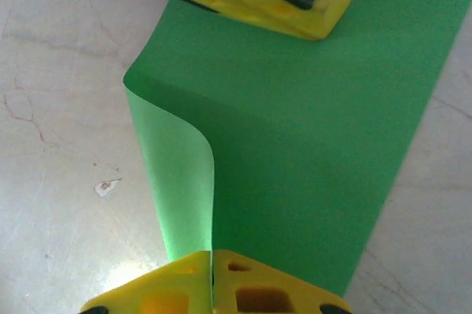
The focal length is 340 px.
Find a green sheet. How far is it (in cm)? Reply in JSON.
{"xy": [306, 123], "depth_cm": 10.9}
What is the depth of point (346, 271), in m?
0.099
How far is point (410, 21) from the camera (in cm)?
10.5
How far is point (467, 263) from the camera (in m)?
0.091
